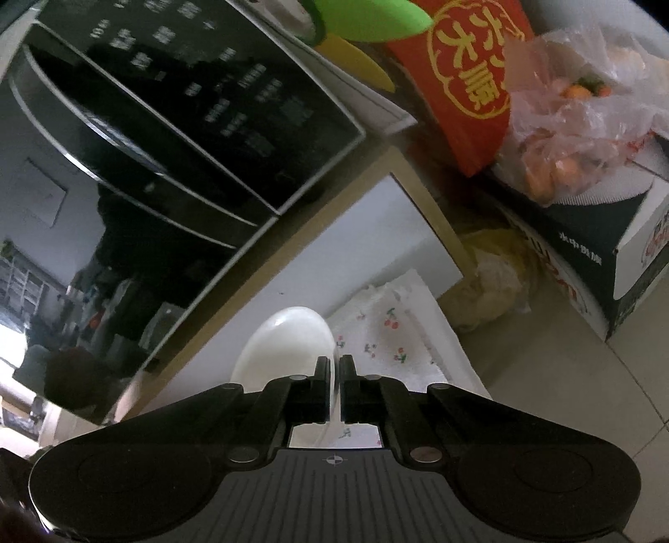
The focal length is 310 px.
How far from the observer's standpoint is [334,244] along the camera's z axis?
10.81 inches

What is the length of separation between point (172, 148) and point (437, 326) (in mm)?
217

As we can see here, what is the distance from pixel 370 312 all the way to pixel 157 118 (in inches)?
8.67

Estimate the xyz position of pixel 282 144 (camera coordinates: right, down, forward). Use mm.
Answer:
(-32, -85, 169)

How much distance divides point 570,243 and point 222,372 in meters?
0.426

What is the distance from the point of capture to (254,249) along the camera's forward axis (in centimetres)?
28.8

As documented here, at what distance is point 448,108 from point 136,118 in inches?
13.02

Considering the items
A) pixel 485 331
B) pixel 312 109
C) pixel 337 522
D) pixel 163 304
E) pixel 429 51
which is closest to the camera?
pixel 337 522

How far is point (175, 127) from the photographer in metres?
0.144

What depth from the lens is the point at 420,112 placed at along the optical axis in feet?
1.084

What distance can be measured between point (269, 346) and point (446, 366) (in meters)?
0.118

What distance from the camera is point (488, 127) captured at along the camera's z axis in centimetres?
33.5

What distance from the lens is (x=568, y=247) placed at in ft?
0.945

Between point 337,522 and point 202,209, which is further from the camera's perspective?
point 202,209

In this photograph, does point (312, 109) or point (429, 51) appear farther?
point (429, 51)

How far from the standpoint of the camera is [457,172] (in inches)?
16.14

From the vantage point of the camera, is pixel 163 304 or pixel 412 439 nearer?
pixel 412 439

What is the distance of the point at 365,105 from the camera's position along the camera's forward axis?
0.214 meters

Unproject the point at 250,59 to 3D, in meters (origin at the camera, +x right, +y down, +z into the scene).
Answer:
(-0.047, -0.125, 0.132)

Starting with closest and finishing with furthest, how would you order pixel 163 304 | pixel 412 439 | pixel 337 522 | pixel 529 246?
pixel 337 522 → pixel 412 439 → pixel 163 304 → pixel 529 246

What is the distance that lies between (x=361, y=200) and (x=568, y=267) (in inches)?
11.68

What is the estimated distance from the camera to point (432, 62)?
0.883 ft

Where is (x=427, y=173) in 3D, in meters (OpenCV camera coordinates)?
(0.140, -0.175, 0.441)
